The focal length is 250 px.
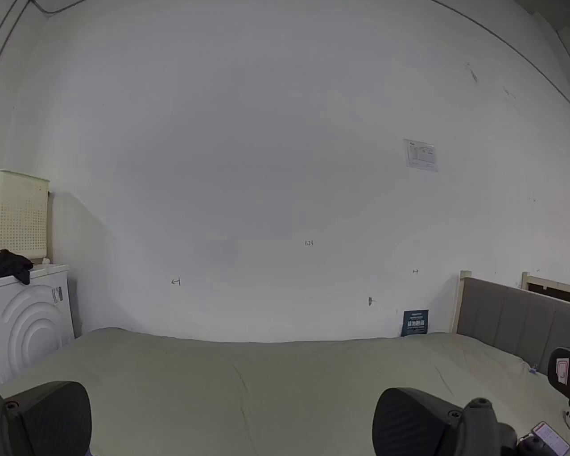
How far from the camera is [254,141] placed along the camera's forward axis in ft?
3.965

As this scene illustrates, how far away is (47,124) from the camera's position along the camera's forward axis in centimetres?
107.0

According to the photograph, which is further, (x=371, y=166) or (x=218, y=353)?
(x=371, y=166)

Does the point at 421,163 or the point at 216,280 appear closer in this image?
the point at 216,280

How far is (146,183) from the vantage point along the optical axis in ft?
3.721

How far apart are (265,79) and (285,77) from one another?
110 millimetres

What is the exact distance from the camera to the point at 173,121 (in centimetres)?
116.8

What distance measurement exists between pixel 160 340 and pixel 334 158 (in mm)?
1208

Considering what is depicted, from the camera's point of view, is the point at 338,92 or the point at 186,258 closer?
the point at 186,258

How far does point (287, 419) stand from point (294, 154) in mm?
1098

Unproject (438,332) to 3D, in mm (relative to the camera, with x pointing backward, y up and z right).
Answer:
(-1216, -543, 909)

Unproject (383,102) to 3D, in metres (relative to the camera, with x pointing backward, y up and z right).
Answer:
(-1.306, 0.725, 0.585)

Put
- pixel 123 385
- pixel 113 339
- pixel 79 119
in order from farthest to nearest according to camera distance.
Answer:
pixel 79 119 → pixel 113 339 → pixel 123 385

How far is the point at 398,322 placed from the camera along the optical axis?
1.241 m

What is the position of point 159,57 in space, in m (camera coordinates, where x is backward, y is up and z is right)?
(-1.178, 1.056, -0.672)

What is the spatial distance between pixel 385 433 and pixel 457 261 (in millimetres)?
1596

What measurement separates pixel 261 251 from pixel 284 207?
237 mm

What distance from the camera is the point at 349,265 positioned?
4.018ft

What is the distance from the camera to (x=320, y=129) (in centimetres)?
125.2

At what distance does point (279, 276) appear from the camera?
1180 millimetres

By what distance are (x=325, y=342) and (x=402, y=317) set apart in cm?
48.0

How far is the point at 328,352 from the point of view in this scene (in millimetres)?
987

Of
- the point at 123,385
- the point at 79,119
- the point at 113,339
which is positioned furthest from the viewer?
the point at 79,119
